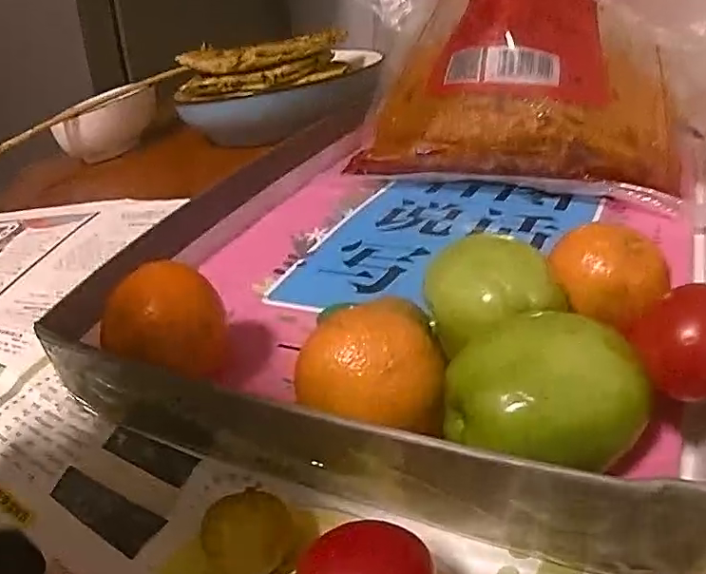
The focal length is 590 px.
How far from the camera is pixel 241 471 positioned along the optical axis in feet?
0.561

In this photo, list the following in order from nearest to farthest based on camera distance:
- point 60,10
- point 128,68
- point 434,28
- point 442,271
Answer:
point 442,271 < point 434,28 < point 60,10 < point 128,68

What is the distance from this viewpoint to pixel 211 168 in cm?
43.9

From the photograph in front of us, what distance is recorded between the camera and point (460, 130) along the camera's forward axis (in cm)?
30.0

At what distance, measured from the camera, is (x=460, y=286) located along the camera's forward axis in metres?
0.164

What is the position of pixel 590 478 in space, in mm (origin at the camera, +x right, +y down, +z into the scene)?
(46, 36, 101)

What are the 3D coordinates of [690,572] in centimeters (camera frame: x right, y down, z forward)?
(8.0, 6.6, 11.0)

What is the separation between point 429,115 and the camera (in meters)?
0.312

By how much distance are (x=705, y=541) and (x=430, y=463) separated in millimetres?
64

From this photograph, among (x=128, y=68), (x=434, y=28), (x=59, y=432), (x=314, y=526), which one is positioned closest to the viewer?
(x=314, y=526)

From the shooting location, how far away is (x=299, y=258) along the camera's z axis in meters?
0.263

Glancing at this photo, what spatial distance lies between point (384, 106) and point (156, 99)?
316mm

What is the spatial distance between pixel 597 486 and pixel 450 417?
1.68 inches

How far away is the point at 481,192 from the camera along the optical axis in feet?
0.997

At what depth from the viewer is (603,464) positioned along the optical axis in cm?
11.9

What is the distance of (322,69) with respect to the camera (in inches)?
19.93

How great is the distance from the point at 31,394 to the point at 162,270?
104 mm

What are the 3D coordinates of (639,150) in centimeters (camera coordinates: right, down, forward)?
(13.9, -7.6, 26.8)

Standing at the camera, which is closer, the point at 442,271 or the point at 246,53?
the point at 442,271

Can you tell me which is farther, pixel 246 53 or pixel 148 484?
pixel 246 53

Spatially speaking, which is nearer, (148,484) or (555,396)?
(555,396)

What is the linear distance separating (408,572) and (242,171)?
0.232 m

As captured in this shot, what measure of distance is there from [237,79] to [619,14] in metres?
0.308
